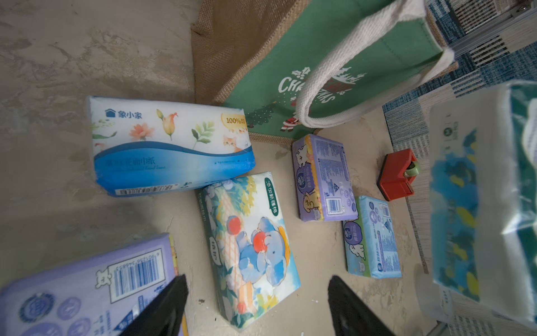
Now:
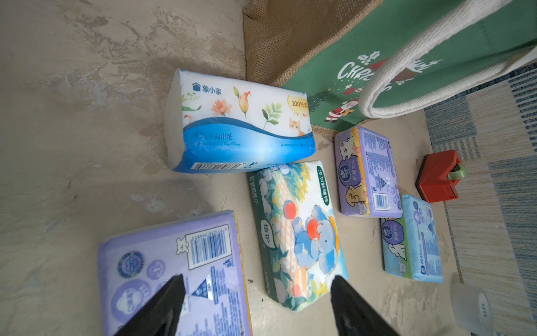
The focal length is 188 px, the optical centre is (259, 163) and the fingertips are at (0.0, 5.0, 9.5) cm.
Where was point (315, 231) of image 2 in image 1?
[262, 243]
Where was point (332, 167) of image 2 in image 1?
[291, 175]
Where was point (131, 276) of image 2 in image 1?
[37, 320]
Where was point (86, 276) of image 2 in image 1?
out of view
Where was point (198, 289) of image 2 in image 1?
[122, 322]
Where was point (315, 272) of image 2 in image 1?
[262, 286]
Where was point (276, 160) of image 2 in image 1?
[212, 178]
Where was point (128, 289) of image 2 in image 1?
[33, 335]
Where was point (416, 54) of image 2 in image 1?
[330, 72]
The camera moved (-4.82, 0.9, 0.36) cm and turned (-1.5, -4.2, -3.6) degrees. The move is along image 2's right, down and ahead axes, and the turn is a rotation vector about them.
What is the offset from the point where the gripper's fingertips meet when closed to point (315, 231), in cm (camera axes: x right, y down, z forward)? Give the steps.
Match in image 1: (262, 243)
Lens distortion: small
Corrected for the turn = (262, 243) rotated by (1.5, 4.2, 3.6) degrees = (271, 238)
Disparity in x = 271 − 315 = -44 px
Pixels from centre = 271 − 259 = 12 px
Depth = (focal length × move right − pixels from centre × move ahead) / disparity = (188 × (-4.82) − 12 × 0.36) / (-44) = (-906.16 − 4.32) / (-44) = -910.48 / (-44) = 20.7 cm
Right of the camera ≈ 6.2 cm
Down from the camera ≈ 7.0 cm
From the fingertips = (right, down, depth) − fingertips = (6.2, 7.0, 20.7) − (0.0, 5.0, 9.5) = (6.2, 2.0, 11.2) cm
Between the fingers? no
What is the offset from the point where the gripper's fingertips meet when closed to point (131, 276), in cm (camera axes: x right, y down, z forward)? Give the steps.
Match in image 1: (37, 320)
Lens distortion: small
Corrected for the turn = (37, 320) rotated by (1.5, 4.2, 3.6) degrees = (63, 288)
Disparity in x = 63 − 131 = -68 px
Pixels from centre = 63 − 259 = -196 px
Depth = (focal length × move right − pixels from centre × move ahead) / disparity = (188 × (-4.82) − (-196) × 0.36) / (-68) = (-906.16 − (-70.56)) / (-68) = -835.6 / (-68) = 12.3 cm
Right of the camera ≈ -8.4 cm
Down from the camera ≈ 7.0 cm
From the fingertips = (right, down, depth) − fingertips = (-8.4, 7.0, 12.3) − (0.0, 5.0, 9.5) = (-8.4, 2.0, 2.8) cm
Between the fingers? no
